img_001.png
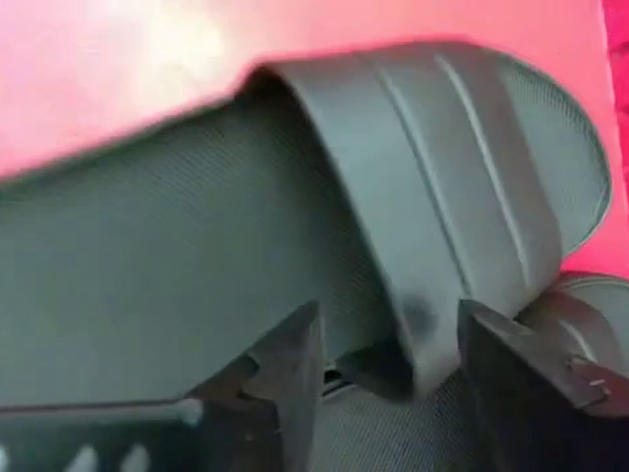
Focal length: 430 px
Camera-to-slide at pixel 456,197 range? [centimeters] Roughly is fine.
Somewhere near 13 centimetres.
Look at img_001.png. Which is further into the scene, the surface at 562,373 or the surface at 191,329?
The surface at 191,329 is the farther one.
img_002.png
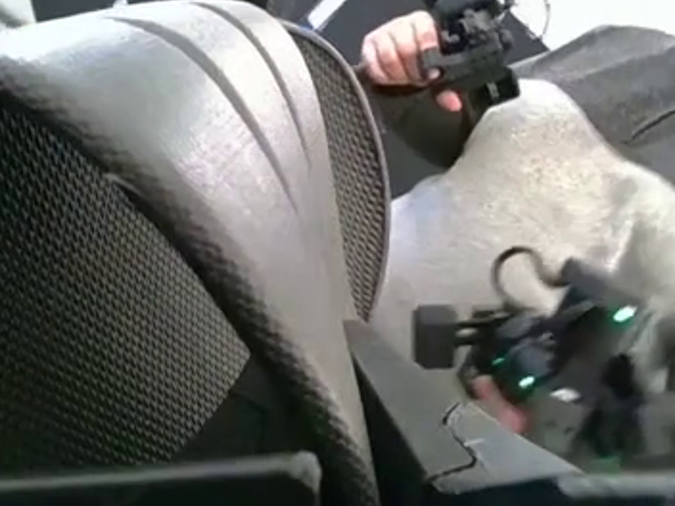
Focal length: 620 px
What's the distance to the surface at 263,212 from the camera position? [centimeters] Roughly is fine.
It's 7 centimetres away.
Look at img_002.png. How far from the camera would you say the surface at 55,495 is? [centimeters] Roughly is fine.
Roughly 3 centimetres.
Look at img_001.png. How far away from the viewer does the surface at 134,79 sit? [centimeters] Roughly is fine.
15 centimetres from the camera.
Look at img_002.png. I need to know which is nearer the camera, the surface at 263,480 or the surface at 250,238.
the surface at 263,480
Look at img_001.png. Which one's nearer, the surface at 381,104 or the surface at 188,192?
I'd say the surface at 381,104.
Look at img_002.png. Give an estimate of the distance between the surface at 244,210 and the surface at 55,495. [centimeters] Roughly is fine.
Approximately 4 centimetres.
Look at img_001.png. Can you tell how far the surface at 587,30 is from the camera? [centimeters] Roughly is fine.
I'd say 21 centimetres.
